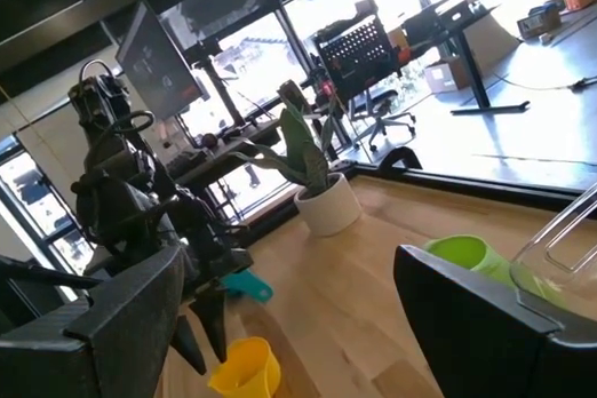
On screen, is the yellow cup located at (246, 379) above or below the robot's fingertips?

below

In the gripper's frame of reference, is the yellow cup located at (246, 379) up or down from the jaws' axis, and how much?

10.4 in down

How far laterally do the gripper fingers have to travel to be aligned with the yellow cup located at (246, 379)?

0.9 in left

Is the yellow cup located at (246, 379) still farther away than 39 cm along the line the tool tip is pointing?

no

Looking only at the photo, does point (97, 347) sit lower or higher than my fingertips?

lower

